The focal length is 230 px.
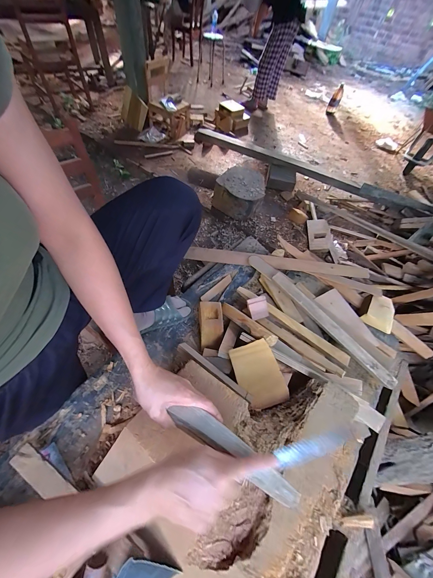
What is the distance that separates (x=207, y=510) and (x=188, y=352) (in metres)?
0.332

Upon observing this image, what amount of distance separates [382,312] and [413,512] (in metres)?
0.812

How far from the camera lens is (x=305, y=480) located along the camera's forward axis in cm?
39.5

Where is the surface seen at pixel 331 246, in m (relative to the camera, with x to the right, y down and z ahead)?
(0.844, -0.309, 1.670)

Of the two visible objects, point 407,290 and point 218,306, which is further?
point 407,290

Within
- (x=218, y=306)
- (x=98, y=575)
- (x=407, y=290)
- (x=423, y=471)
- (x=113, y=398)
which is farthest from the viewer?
(x=407, y=290)

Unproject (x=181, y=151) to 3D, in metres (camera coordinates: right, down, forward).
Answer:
(-0.335, -1.321, 2.198)

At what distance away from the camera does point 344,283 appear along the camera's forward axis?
78.5cm

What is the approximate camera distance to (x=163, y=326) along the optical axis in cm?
67.6

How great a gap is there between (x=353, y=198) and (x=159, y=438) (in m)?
2.417

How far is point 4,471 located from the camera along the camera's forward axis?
19.26 inches

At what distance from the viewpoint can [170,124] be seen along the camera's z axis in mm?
2379

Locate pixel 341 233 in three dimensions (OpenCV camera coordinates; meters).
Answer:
(1.005, -0.444, 1.833)

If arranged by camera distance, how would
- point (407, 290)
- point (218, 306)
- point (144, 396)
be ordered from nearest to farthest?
point (144, 396) < point (218, 306) < point (407, 290)

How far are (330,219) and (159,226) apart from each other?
186.8cm

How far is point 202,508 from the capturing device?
279 mm

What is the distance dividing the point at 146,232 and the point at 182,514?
1.348 feet

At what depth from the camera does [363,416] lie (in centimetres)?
53.2

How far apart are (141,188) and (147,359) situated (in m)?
0.284

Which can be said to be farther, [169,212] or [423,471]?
[423,471]

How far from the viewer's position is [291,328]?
0.667 meters

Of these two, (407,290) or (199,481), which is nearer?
(199,481)

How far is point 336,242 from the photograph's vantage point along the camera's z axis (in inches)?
69.58
